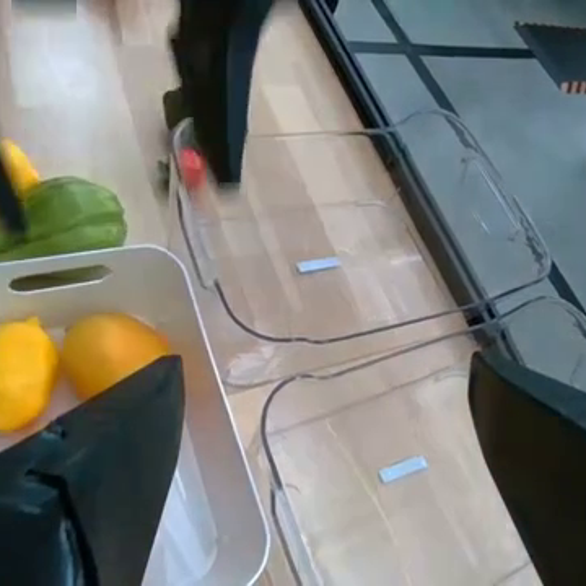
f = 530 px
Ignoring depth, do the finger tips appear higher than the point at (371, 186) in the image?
no
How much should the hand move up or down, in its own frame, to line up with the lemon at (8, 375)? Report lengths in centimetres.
down 8.8 centimetres
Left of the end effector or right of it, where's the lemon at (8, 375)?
left
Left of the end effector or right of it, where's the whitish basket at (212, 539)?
left
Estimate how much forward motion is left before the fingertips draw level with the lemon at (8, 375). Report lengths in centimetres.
16.0 centimetres
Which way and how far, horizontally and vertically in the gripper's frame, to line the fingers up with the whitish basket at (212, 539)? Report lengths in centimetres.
left 4.6 centimetres and down 19.5 centimetres
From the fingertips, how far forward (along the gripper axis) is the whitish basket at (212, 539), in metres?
0.151 metres
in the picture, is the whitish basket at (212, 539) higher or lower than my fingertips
lower
